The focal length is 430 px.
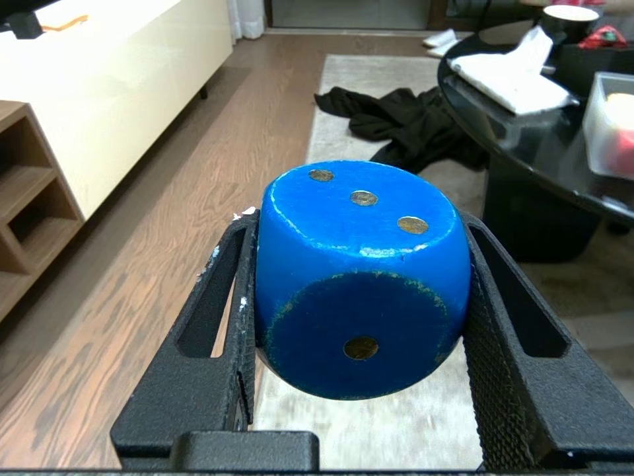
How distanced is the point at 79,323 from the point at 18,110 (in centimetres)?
43.8

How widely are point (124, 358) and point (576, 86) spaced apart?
3.212 feet

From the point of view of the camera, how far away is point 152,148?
4.830 ft

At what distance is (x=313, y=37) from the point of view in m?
2.339

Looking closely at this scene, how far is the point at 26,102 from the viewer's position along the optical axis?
0.806 meters

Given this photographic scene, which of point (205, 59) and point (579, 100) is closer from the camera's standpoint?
point (579, 100)

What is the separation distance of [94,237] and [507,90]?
1.012 meters

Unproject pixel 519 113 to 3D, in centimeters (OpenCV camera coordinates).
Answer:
(32.3, -20.0, 70.0)

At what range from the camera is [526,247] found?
1.016m

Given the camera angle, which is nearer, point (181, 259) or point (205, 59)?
point (181, 259)

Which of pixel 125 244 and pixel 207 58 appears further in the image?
pixel 207 58

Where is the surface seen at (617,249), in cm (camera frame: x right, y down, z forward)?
(74.1, 2.9, 107.4)

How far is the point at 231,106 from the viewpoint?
67.56 inches

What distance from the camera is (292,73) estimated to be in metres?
1.958

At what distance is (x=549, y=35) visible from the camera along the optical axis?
79.8cm

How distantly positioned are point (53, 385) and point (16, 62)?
0.669 metres

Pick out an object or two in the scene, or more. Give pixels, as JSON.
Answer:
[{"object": "blue die", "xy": [356, 285]}]

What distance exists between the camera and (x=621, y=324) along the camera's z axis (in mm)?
910
